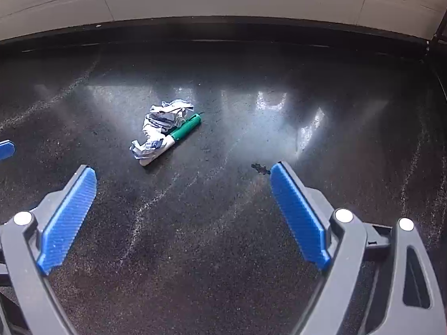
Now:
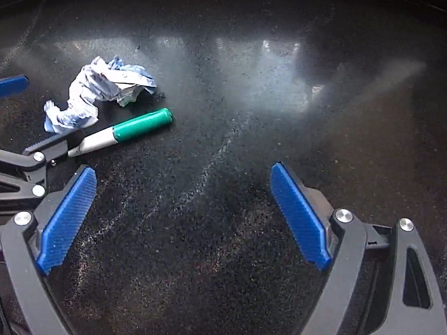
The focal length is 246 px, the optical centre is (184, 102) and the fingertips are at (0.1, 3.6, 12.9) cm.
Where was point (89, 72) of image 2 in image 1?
[152, 112]
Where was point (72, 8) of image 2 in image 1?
[126, 59]
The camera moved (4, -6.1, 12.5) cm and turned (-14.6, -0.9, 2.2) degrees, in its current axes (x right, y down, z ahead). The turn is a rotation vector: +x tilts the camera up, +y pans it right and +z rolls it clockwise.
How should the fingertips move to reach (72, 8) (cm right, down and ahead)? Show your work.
Match in image 1: (126, 59)
Lens distortion: too large to triangulate
Depth ≈ 27.0 cm
Right of the camera ≈ -14.1 cm
Down from the camera ≈ -11.8 cm
From the fingertips = (right, down, depth) - fingertips = (-14.1, -11.8, 27.0) - (0.1, 3.6, 12.9) = (-14.2, -15.4, 14.1) cm
Between the fingers? no
